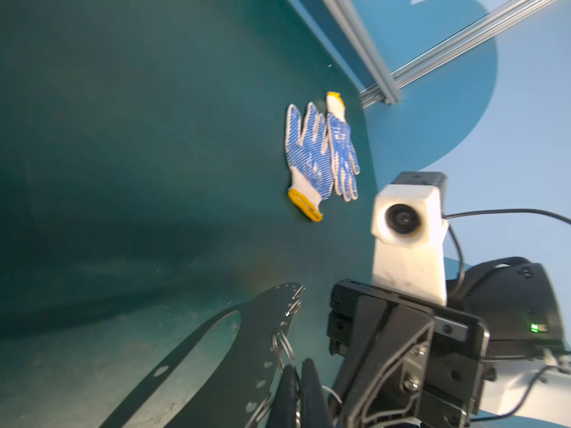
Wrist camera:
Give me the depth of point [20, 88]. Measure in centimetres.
16.5
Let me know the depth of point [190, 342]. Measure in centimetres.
19.7
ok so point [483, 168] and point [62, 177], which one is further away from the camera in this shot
point [483, 168]
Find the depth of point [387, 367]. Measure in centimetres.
12.2
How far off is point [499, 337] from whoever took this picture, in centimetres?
16.9
